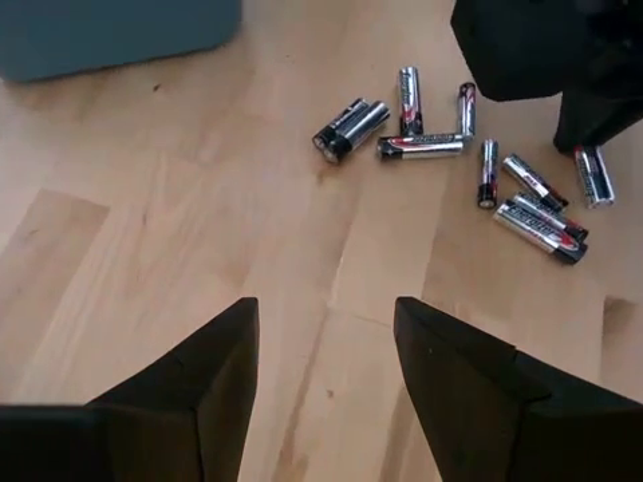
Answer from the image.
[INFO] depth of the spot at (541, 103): 29.8 centimeters
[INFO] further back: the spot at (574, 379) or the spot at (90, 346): The spot at (90, 346)
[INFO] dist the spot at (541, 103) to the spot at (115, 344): 30.2 centimeters
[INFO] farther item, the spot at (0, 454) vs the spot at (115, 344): The spot at (115, 344)
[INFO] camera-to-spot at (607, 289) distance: 24.8 centimeters
